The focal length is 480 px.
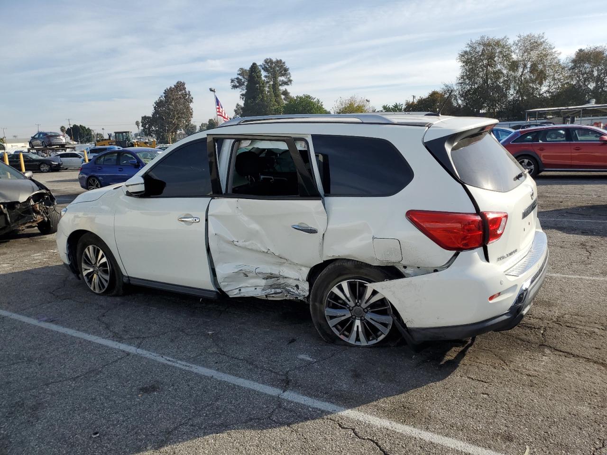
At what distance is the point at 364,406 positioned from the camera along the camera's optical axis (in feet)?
10.1

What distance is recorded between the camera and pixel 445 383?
330 centimetres

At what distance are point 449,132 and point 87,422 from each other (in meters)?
3.10

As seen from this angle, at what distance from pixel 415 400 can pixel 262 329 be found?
64.8 inches

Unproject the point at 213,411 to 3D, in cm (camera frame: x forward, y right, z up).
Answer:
(309, -59, -119)

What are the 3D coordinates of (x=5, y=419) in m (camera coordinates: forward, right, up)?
(3.07, -1.92, -1.24)

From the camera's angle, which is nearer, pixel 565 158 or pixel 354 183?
pixel 354 183

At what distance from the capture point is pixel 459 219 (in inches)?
124

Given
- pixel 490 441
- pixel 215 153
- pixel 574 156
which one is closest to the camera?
pixel 490 441

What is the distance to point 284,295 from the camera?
162 inches

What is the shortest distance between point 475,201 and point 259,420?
1998mm

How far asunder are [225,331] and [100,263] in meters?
1.88

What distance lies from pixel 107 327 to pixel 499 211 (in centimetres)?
360

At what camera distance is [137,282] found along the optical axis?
16.2ft

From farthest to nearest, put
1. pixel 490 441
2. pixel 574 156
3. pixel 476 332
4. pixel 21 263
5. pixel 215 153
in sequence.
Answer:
pixel 574 156 > pixel 21 263 > pixel 215 153 > pixel 476 332 > pixel 490 441

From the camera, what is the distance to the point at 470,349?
3.76 m

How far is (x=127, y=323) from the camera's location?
15.1 feet

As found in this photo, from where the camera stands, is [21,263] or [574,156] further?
[574,156]

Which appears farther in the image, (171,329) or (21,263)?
(21,263)

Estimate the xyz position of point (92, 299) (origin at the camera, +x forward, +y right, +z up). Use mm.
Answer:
(5305, -2351, -800)

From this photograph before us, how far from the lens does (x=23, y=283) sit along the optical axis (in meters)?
6.06

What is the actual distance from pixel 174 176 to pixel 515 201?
9.90ft

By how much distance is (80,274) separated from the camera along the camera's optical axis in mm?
5566
